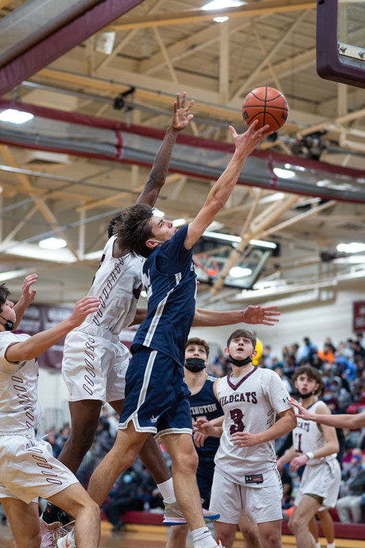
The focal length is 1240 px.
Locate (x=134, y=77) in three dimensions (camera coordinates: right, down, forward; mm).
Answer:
(-951, -3879, 24471)

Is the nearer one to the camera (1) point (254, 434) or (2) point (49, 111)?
(1) point (254, 434)

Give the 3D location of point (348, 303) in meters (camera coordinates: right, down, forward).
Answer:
(6.06, 1.09, 45.34)

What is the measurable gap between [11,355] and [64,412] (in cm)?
3642

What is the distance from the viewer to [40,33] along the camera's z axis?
47.5 ft

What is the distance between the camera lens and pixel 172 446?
8240mm

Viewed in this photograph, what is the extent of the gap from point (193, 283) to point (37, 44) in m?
6.98

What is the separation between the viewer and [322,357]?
125 ft

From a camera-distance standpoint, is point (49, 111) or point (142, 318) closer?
point (142, 318)

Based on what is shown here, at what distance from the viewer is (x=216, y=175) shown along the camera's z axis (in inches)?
824

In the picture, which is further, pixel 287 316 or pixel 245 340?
pixel 287 316

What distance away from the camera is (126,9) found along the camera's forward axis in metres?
13.3

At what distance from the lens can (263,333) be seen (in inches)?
2010

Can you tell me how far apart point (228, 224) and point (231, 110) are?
9566 mm

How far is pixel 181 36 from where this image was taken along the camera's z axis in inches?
1070

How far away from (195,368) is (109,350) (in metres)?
3.14

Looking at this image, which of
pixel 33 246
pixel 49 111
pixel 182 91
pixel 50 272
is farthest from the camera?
pixel 50 272

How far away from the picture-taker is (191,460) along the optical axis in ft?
26.9

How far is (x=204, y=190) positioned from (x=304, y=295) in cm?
1432

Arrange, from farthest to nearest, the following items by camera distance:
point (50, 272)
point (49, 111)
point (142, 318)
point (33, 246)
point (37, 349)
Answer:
point (50, 272), point (33, 246), point (49, 111), point (142, 318), point (37, 349)

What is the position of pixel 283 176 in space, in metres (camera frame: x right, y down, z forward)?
(1.75, -1.70, 21.70)

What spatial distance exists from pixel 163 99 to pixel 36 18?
26.2 feet

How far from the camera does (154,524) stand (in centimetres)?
2420
